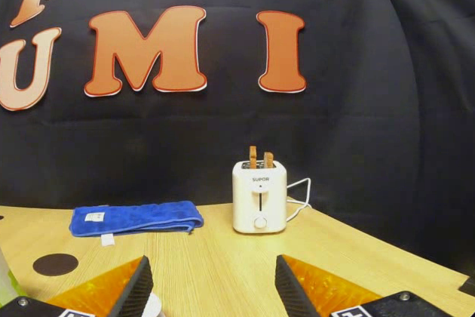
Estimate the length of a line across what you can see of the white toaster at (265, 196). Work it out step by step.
True span ≈ 11.7 cm
Opposite edges: (233, 197), (286, 196)
Span in pixels = √((286 − 233)² + (197 − 196)²) = 53 px
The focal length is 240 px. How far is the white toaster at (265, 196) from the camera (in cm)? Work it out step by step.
Distance from the camera = focal length × true span ÷ span in pixels = 240 × 11.7 ÷ 53 = 53.0 cm
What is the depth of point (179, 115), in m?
0.689
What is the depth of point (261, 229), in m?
0.499
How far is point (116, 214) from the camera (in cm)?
58.2
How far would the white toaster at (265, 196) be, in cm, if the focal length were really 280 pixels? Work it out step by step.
Distance from the camera = focal length × true span ÷ span in pixels = 280 × 11.7 ÷ 53 = 61.8 cm
